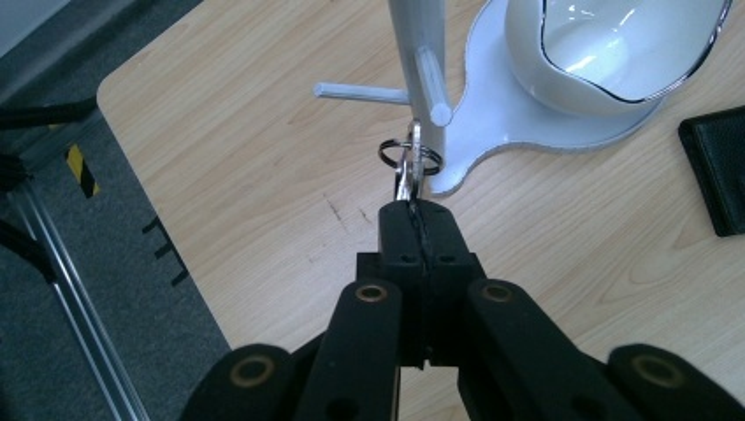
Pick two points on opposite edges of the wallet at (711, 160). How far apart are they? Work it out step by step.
Real size: about 7.9 cm
Edges: (711, 114), (711, 218)
Apparent size = 218 - 114 = 104 px
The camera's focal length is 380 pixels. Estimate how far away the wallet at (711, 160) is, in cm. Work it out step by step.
Distance = focal length * real size / apparent size = 380 * 7.9 / 104 = 28.9 cm
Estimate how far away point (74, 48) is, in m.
1.18
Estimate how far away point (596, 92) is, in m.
0.24
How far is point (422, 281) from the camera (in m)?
0.08
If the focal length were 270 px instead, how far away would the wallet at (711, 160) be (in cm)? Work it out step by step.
Distance = focal length * real size / apparent size = 270 * 7.9 / 104 = 20.5 cm
